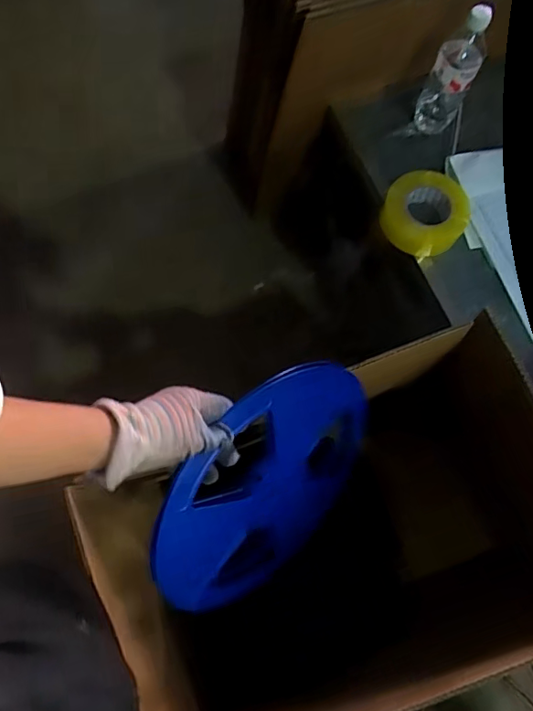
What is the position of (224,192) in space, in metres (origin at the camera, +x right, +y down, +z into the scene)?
(-0.116, -0.447, 1.454)

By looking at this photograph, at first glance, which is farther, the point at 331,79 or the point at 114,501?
the point at 331,79

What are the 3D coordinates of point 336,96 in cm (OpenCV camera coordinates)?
(13.5, -49.8, 102.0)

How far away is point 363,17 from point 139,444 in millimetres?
734

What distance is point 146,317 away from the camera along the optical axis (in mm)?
1322

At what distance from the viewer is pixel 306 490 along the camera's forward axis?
2.214 ft

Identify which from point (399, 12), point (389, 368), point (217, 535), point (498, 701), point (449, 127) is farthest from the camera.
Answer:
point (498, 701)

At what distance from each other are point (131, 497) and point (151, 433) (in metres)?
0.440

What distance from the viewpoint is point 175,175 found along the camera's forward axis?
1427 mm

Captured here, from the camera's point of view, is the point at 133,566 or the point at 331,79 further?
the point at 331,79

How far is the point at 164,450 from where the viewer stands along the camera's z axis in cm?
44.2

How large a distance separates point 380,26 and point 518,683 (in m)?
1.272

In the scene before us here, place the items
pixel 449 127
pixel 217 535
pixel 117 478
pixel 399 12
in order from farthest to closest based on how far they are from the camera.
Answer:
1. pixel 449 127
2. pixel 399 12
3. pixel 217 535
4. pixel 117 478

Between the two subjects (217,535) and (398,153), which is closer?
(217,535)

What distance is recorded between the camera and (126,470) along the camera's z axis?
422 millimetres

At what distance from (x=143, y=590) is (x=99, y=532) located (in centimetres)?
12.1

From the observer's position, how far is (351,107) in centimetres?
105.5

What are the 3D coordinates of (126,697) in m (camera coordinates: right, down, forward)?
(-0.107, 0.262, 0.410)

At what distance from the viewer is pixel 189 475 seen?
0.507 meters

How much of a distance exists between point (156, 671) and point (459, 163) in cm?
92.7

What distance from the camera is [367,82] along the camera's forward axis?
98.4cm

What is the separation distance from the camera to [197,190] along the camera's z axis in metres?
1.453

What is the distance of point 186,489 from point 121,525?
30.5cm
